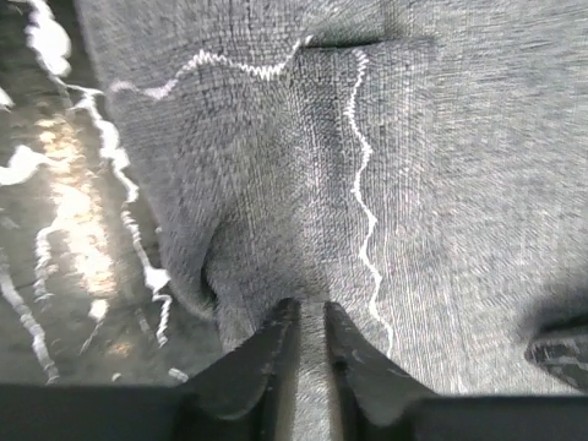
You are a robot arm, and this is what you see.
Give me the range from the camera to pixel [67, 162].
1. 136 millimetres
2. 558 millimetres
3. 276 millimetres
1.

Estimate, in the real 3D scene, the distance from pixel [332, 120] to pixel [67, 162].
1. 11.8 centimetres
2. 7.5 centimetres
2.

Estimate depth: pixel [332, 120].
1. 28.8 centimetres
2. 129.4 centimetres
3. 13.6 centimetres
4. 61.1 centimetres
3.

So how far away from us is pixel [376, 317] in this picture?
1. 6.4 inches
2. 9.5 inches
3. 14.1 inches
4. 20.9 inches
1.

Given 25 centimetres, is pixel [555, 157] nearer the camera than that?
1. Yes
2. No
1.

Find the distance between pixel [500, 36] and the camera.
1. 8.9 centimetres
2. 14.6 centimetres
2.

